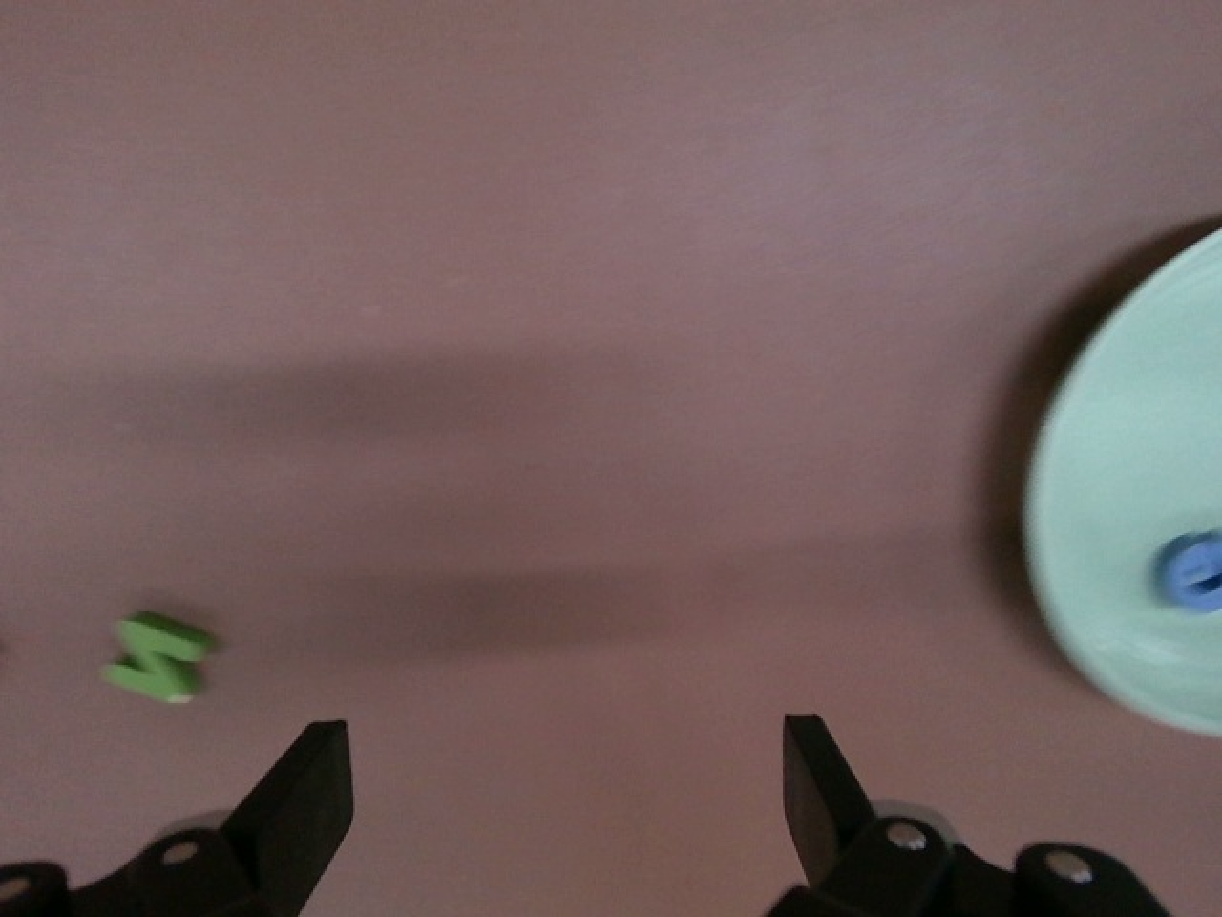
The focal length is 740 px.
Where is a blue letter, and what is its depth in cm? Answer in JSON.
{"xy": [1192, 572], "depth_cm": 27.9}
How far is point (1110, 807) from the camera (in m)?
0.31
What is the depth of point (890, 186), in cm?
25.6
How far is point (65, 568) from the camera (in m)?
0.28
